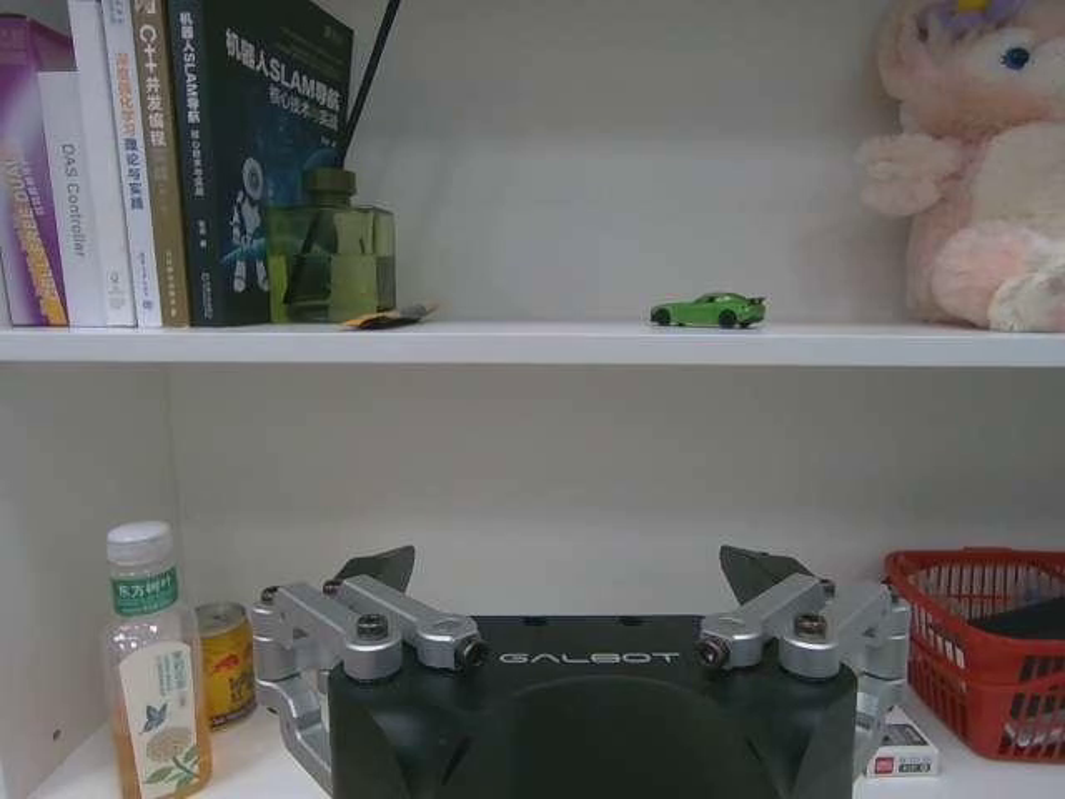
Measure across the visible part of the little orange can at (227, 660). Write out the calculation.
Physical size ≈ 10.1 cm
Edges: (222, 604), (234, 721)
Size in the image = √((234 − 222)² + (721 − 604)²) = 118 px
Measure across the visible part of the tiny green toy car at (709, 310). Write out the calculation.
Physical size ≈ 8.2 cm
Edges: (649, 310), (766, 310)
Size in the image = 766 − 649 = 117 px
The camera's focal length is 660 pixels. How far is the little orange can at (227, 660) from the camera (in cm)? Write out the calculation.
Distance = focal length × physical size / size in the image = 660 × 10.1 / 118 = 56.5 cm
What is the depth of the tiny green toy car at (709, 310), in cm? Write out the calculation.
Distance = focal length × physical size / size in the image = 660 × 8.2 / 117 = 46.3 cm
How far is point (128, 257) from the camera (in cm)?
44.5
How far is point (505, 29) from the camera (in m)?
0.584
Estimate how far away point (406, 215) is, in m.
0.618
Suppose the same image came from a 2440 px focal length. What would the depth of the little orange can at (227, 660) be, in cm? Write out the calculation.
Distance = focal length × physical size / size in the image = 2440 × 10.1 / 118 = 208.8 cm
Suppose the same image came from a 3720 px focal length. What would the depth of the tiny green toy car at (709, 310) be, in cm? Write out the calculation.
Distance = focal length × physical size / size in the image = 3720 × 8.2 / 117 = 260.7 cm
